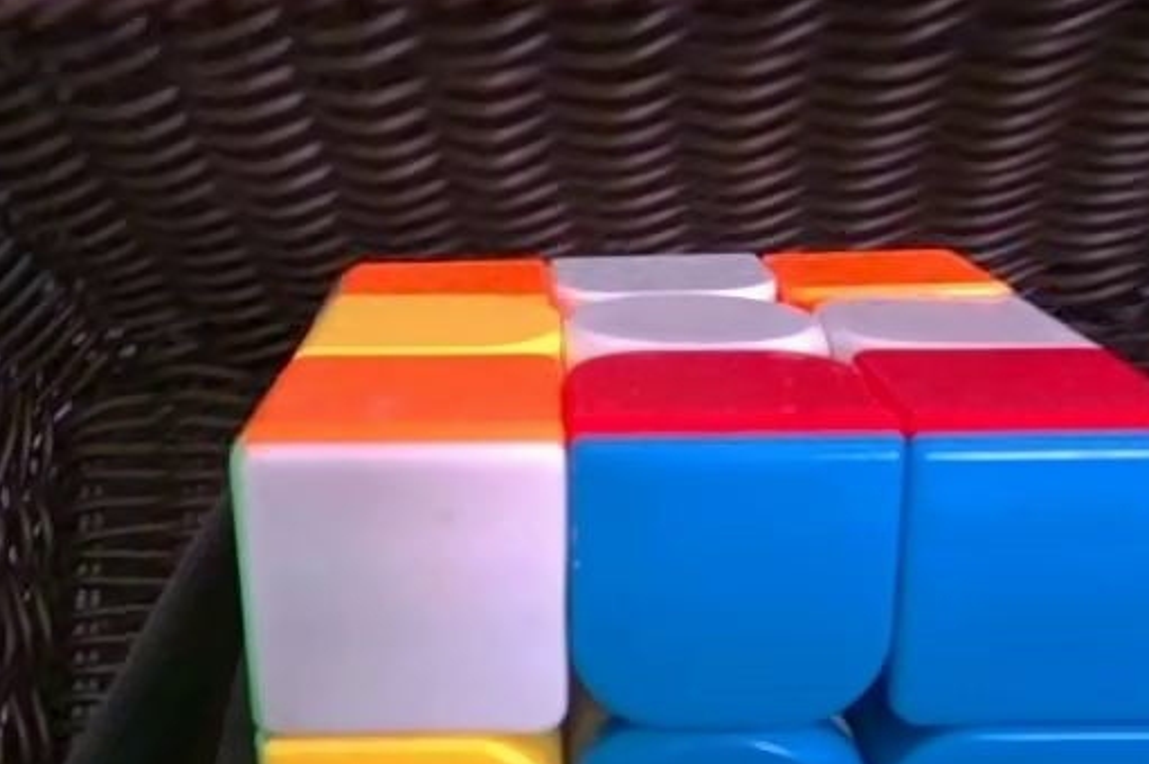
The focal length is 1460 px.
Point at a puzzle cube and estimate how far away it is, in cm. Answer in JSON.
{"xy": [731, 446], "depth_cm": 8.7}
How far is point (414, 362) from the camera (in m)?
0.103
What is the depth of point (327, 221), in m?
0.259
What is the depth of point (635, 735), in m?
0.094
